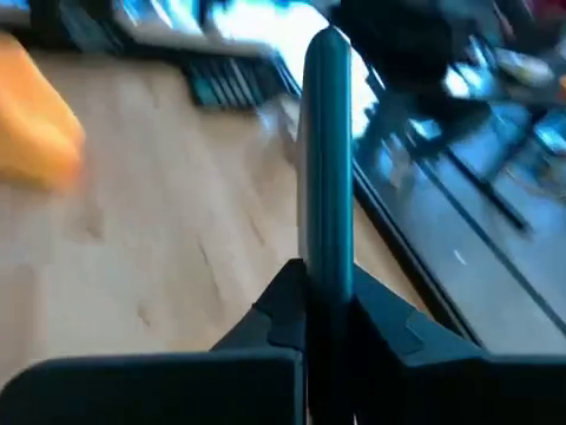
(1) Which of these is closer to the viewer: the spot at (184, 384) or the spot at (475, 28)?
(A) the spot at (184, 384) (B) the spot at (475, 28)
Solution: A
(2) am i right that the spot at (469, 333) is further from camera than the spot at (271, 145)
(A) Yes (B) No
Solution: B
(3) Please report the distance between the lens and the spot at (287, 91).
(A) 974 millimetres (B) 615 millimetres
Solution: B
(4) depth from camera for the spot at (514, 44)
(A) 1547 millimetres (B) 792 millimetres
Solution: A
